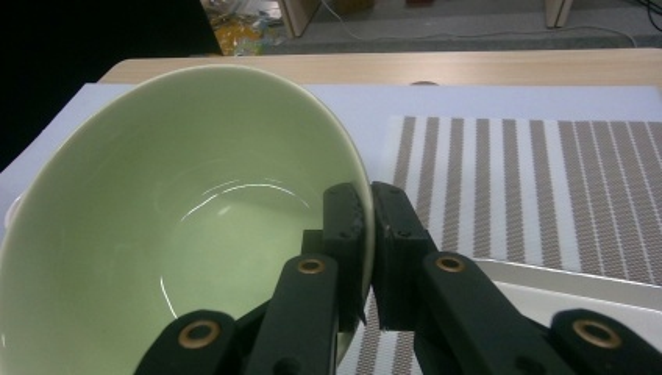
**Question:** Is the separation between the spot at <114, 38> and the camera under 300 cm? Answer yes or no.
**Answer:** yes

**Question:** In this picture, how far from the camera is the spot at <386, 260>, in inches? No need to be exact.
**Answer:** 3 in

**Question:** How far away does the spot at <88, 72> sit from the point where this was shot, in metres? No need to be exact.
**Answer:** 1.05 m

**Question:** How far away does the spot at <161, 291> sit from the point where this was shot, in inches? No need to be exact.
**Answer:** 6 in

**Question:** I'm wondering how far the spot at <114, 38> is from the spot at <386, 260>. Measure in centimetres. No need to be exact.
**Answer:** 138 cm

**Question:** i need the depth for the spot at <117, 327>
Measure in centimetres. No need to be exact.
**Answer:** 14 cm

